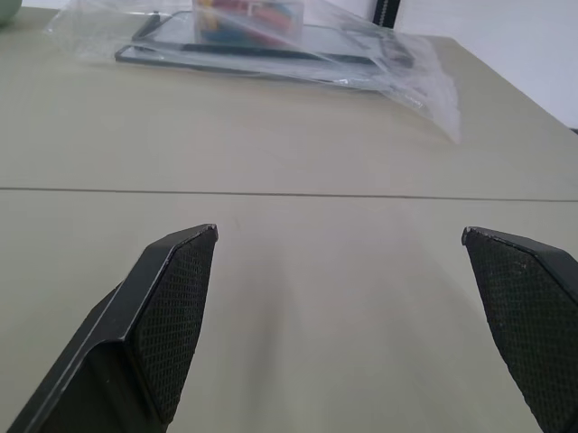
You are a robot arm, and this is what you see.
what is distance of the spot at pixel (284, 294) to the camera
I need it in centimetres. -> 16.6 centimeters
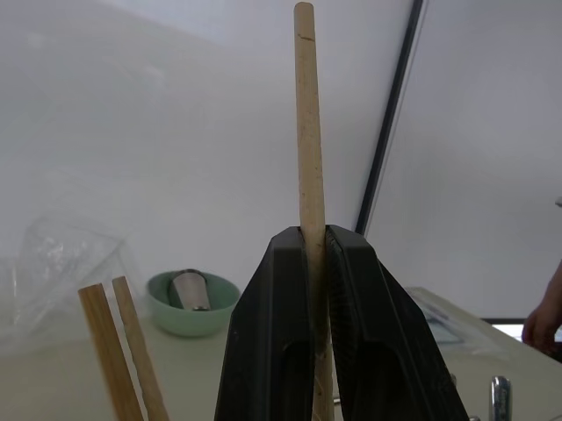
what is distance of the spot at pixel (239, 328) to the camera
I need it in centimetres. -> 6.4 centimeters
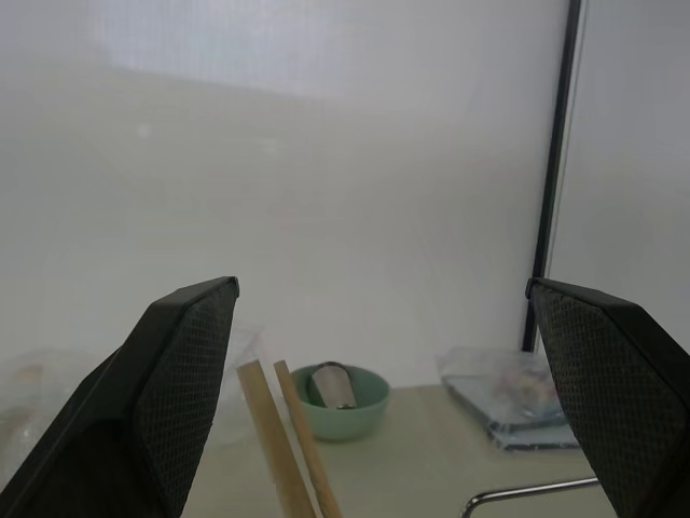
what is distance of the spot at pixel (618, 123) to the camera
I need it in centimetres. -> 83.7 centimeters
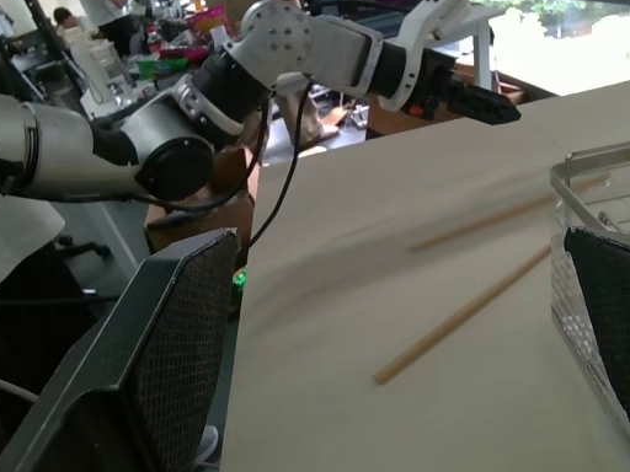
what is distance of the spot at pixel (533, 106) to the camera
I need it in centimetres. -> 70.1 centimeters
